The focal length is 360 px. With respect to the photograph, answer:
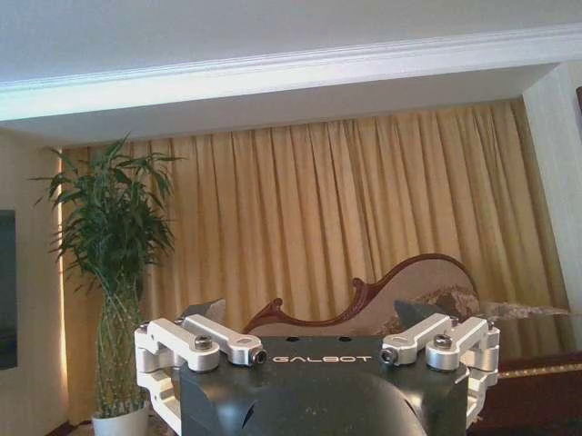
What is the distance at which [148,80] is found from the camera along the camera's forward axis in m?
2.352

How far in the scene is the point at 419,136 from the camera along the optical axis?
10.326 feet

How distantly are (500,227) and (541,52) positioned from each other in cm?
134.7

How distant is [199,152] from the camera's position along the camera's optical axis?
3099 millimetres

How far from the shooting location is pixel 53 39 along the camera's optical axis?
1.955 metres

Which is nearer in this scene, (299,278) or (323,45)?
(323,45)

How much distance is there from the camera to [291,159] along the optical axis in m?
3.090

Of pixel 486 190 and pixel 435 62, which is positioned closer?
pixel 435 62

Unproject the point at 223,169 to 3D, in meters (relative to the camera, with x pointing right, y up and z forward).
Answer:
(-0.597, 0.456, 3.079)

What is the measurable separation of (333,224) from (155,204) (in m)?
1.494

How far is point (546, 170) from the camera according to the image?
259.3cm

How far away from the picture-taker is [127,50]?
6.970ft

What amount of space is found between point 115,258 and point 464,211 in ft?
8.874

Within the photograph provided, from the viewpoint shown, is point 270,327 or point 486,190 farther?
point 486,190

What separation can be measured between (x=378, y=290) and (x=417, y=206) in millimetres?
994

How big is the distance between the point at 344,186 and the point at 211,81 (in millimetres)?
1340

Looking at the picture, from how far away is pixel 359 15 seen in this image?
2.041m

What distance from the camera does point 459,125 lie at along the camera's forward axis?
10.392 feet

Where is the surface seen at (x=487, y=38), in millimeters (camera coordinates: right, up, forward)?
(1296, 1224, 2363)

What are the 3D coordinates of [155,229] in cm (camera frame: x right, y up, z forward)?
(-91.8, -4.6, 238.2)

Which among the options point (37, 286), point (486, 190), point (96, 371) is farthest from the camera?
point (486, 190)

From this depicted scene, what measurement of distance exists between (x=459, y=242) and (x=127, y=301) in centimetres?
260.3

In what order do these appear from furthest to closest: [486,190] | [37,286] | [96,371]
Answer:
[486,190] > [37,286] > [96,371]
